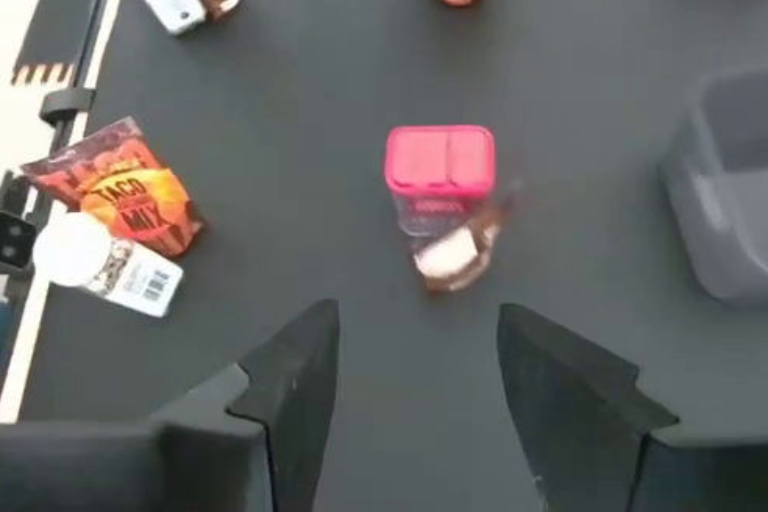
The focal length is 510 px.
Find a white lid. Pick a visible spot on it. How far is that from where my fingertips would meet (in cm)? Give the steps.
Where the fingertips would meet: pixel (423, 320), depth ≈ 10.9 cm
White lid: pixel (72, 245), depth ≈ 31.6 cm
Ahead = object depth - fingertip depth = 31.6 - 10.9 = 20.7 cm
Right of the fingertips ≈ -19.9 cm
Down from the fingertips ≈ -1.1 cm
Distance = sqrt(ahead^2 + right^2 + down^2) = sqrt(20.7^2 + (-19.9)^2 + (-1.1)^2) = 28.7 cm
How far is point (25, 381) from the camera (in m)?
0.41
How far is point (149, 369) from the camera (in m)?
0.39
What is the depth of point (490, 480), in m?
0.33
